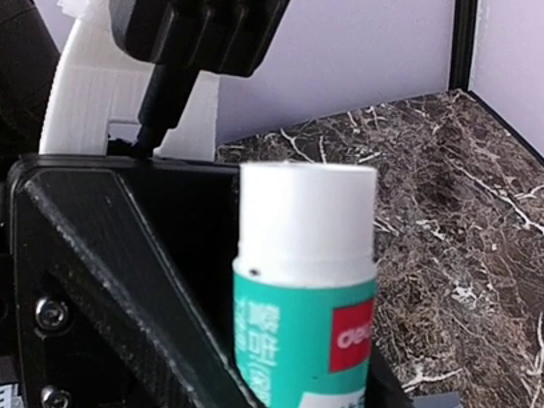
teleop here, will the small white cap at (307,214) fit between the pads at 0.7 centimetres open?
No.

How far are the glue stick at (304,264) and the small white cap at (307,214) from each other? Measure in cm. Reply in plain English.
0.7 centimetres or so.

In this picture, how far from the camera is the glue stick? Measure in cm. Reply in plain English.
About 5.9 centimetres from the camera.

